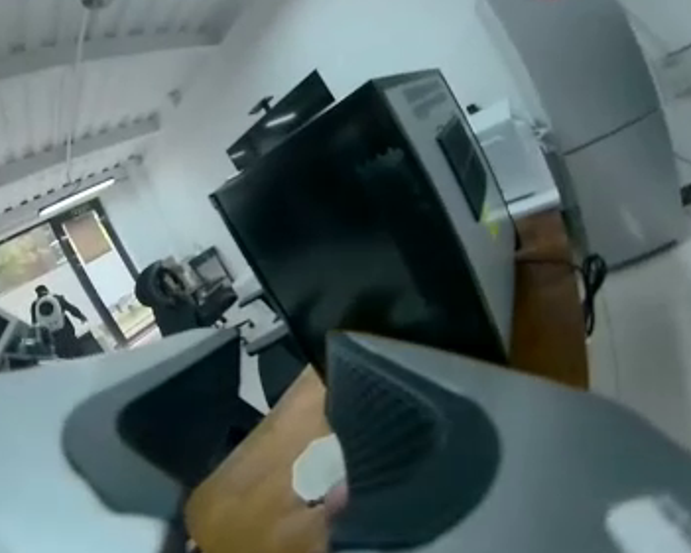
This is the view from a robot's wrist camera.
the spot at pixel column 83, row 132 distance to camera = 2363 millimeters
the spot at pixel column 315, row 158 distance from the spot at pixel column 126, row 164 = 5495 millimeters
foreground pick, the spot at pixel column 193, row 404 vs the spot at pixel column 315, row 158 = The spot at pixel column 193, row 404
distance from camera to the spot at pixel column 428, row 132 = 322 millimeters
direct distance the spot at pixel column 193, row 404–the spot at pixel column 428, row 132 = 348 millimeters
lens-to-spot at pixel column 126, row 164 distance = 3983 millimeters
